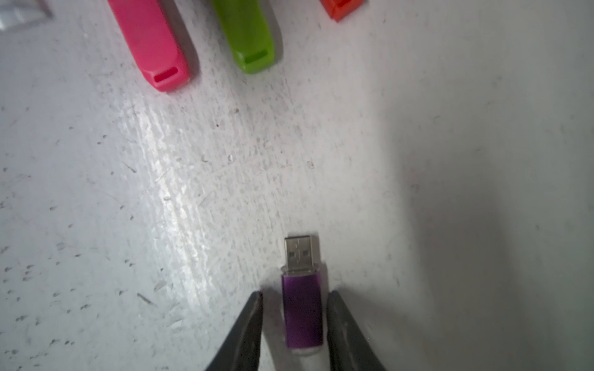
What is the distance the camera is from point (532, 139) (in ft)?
0.326

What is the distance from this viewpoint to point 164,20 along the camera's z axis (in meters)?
0.085

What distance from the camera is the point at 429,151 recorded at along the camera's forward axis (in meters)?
0.098

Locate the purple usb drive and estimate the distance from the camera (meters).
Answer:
(302,315), 0.091 meters

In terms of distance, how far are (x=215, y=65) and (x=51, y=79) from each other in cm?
7.1

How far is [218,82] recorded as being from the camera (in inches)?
3.72

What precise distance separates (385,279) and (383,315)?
0.65 inches

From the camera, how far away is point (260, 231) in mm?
97

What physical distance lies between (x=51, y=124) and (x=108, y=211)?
4.3cm

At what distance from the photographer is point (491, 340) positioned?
3.99 inches

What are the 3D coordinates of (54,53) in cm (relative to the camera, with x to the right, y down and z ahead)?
(-10.5, -5.3, 9.1)

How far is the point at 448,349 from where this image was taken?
0.331ft

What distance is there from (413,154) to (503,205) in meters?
0.050

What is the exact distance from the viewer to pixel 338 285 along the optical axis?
9.9cm

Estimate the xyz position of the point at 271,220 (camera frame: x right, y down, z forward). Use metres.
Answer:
(-0.011, 0.016, 0.097)
